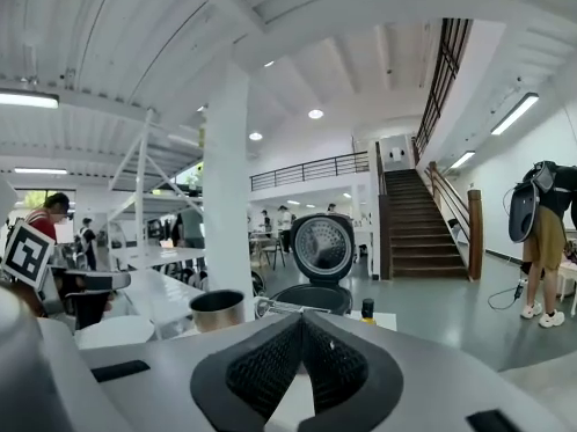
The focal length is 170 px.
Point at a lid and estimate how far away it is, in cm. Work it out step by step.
Position in the image: (323, 247)
Opposite edges: (292, 248), (353, 248)
Span in pixels = 353 - 292 = 61 px
Actual span ≈ 25.0 cm
Depth = focal length * actual span / span in pixels = 170 * 25.0 / 61 = 69.7 cm
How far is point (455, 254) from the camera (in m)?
2.279
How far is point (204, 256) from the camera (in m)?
1.202
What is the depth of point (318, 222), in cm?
66.8
